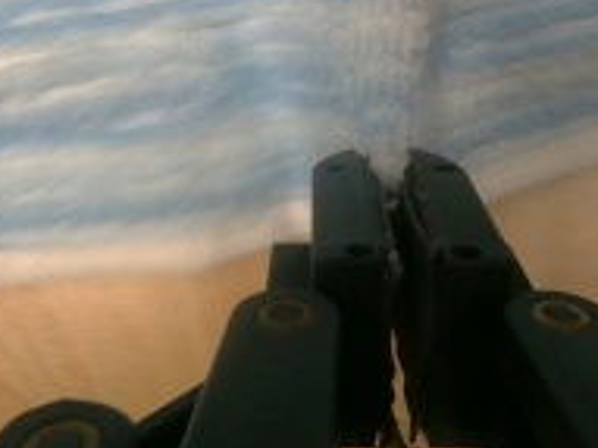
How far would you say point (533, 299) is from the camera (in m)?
0.075

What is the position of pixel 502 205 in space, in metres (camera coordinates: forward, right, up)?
(0.129, 0.039, 0.004)

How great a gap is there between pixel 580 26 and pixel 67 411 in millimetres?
104

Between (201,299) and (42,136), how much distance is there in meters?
0.042

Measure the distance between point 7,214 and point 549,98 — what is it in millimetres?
102

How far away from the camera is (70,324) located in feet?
0.442

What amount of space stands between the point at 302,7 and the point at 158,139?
36 millimetres

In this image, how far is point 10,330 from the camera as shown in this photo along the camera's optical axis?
0.442 ft

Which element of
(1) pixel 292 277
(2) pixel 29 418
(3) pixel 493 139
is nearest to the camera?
(2) pixel 29 418

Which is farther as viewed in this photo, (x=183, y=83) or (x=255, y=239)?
(x=255, y=239)

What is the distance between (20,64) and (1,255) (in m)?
0.036

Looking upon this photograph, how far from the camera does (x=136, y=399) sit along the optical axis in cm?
14.0

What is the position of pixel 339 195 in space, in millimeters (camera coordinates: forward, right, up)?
(92, 6, 4)

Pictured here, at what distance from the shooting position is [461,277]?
3.00 inches

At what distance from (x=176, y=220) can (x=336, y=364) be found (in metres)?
0.068

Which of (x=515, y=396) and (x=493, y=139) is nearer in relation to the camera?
(x=515, y=396)

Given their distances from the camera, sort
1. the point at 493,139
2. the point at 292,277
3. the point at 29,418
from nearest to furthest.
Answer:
the point at 29,418
the point at 292,277
the point at 493,139

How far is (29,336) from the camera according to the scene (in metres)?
0.135

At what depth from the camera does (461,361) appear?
0.261 ft

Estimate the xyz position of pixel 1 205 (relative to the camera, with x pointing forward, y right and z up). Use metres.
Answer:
(0.126, -0.055, 0.004)

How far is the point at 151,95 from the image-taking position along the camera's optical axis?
10.0 centimetres

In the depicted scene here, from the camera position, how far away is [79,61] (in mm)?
98

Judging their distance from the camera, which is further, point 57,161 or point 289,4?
point 57,161
